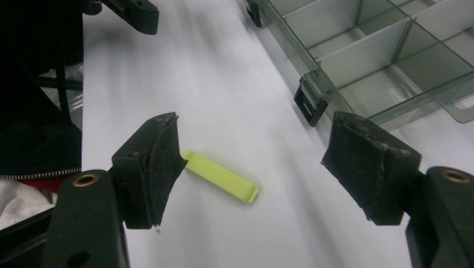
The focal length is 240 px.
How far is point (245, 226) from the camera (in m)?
0.156
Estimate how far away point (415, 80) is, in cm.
16.7
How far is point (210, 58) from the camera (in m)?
0.233
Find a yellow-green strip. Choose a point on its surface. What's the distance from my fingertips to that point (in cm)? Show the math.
Where the fingertips would meet: at (255, 148), depth ≈ 11.2 cm
Yellow-green strip: at (223, 178), depth ≈ 16.3 cm
Ahead = object depth - fingertip depth = 16.3 - 11.2 = 5.1 cm
Right of the fingertips ≈ -1.8 cm
Down from the fingertips ≈ 2.3 cm
Total distance = √(ahead² + right² + down²) = √(5.1² + (-1.8)² + 2.3²) = 5.9 cm
